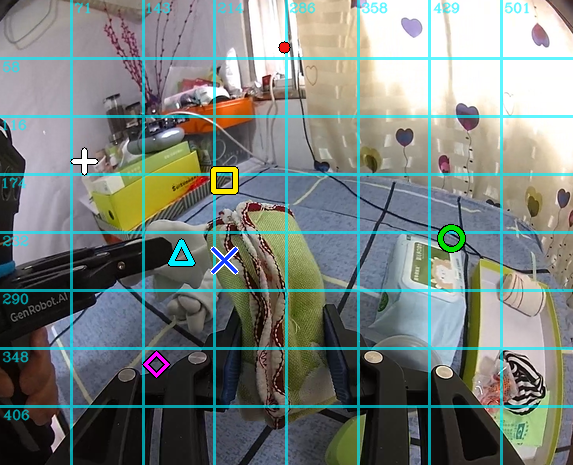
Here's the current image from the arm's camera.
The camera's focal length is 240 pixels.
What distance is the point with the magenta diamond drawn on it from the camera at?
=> Estimated at 8.4in.
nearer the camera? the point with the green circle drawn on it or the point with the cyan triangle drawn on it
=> Looks like the point with the cyan triangle drawn on it.
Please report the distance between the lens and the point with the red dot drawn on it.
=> 23.5in, roughly.
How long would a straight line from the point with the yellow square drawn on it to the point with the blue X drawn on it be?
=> The distance is about 21.6in.
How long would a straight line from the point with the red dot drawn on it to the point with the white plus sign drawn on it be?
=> Somewhere around 35.8in.
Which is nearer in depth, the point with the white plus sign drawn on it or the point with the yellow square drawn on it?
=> The point with the yellow square drawn on it is nearer.
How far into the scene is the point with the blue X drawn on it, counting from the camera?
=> Roughly 4.2in from the viewpoint.
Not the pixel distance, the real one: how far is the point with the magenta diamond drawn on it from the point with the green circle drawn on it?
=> 19.2in
